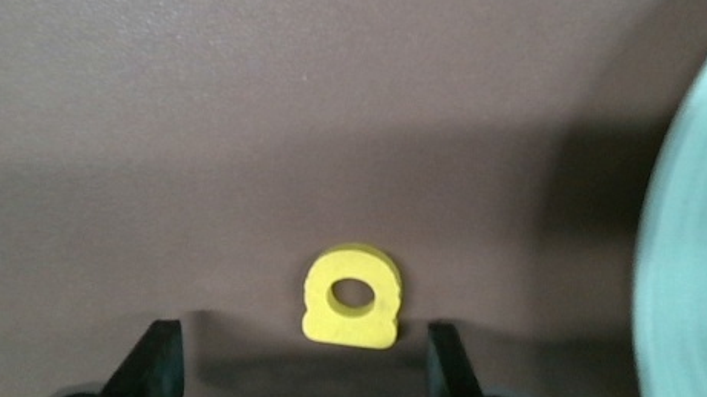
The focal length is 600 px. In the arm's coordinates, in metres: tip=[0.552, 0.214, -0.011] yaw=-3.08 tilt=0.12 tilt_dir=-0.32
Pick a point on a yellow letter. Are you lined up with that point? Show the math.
Yellow letter: pixel (350, 301)
Spot straight below the gripper: (308, 351)
Gap right in the picture ≈ 0.012 m
Gap up in the picture ≈ 0.016 m
Picture right, in the arm's axes = (cos(yaw), sin(yaw)) = (cos(-3.08), sin(-3.08)) = (-0.998, -0.062)
Picture up, in the arm's axes = (-sin(yaw), cos(yaw)) = (0.062, -0.998)
Move = gap right × picture right + gap up × picture up = 0.012 × (-0.998, -0.062) + 0.016 × (0.062, -0.998) = (-0.011, -0.017) m
Goal = tip + move = (0.552, 0.214) + (-0.011, -0.017) = (0.541, 0.197) m
Distance to move = √((-0.011)² + (-0.017)²) = 0.02025 m
Lined up (within 0.02 m)? 0.02025 ≥ 0.02, so no
